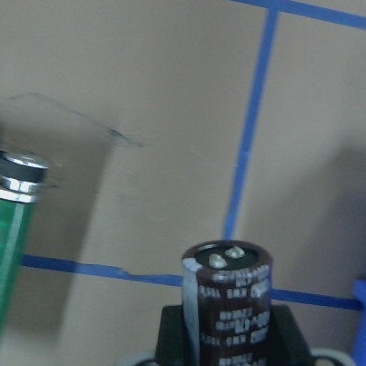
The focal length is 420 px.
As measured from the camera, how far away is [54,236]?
13.65 inches

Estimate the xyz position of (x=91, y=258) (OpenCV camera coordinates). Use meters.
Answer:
(-0.076, 0.062, 0.352)

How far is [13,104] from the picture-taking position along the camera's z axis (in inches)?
13.01

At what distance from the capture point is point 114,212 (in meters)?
0.348

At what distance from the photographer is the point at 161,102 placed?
338 mm

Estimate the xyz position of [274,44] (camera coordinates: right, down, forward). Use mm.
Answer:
(74, -112, 335)

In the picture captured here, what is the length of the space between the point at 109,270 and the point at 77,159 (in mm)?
96

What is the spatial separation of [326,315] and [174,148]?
0.671 feet

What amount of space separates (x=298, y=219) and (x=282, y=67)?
12.9 cm

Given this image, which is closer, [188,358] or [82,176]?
[188,358]

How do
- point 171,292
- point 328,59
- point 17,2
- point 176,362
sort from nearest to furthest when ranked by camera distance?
point 176,362
point 17,2
point 328,59
point 171,292

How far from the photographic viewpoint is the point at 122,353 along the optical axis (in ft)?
1.209

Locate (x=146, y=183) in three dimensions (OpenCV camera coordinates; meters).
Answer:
(-0.030, 0.000, 0.347)

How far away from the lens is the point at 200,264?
132 mm

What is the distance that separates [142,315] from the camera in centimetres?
36.5

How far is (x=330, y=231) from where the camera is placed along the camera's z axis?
0.365m

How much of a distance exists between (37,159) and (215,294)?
0.252 m

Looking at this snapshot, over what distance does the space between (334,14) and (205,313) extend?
29.6 cm

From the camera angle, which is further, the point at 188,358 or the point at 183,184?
the point at 183,184

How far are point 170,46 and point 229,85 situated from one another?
56 mm

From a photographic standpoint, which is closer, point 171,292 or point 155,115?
point 155,115

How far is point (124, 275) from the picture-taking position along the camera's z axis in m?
0.358

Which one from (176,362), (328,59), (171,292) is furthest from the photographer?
(171,292)
